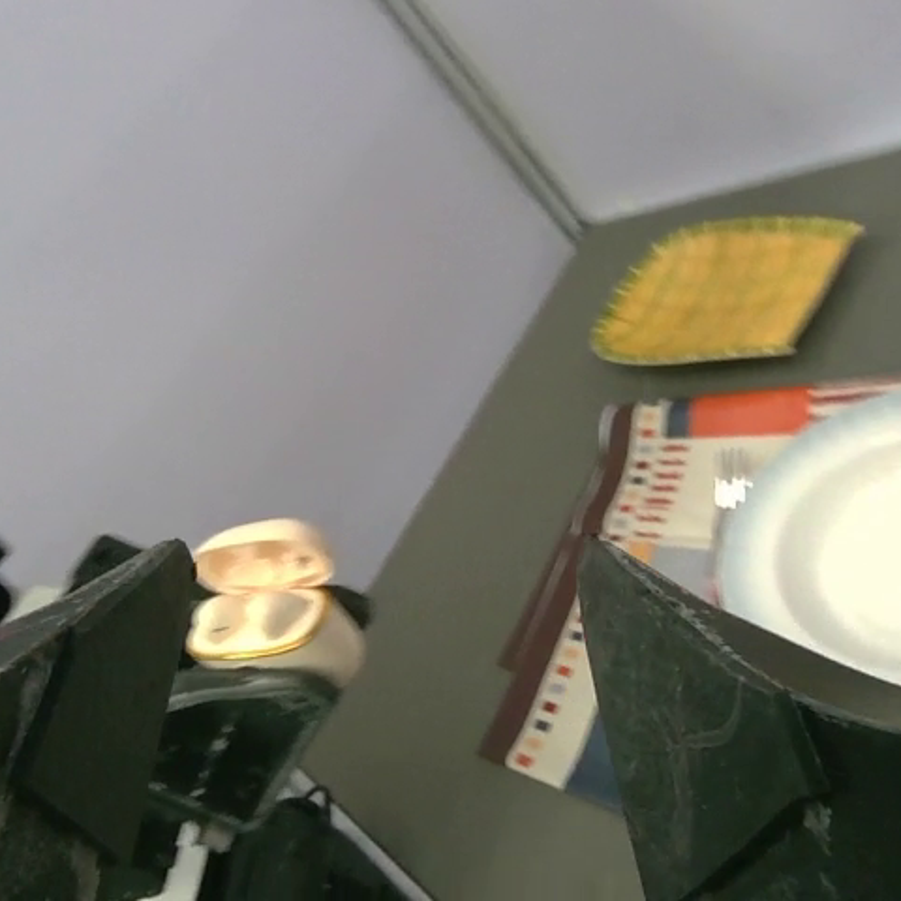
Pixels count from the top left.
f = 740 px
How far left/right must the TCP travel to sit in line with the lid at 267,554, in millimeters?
36 to the left

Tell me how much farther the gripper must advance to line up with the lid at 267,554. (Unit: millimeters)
38

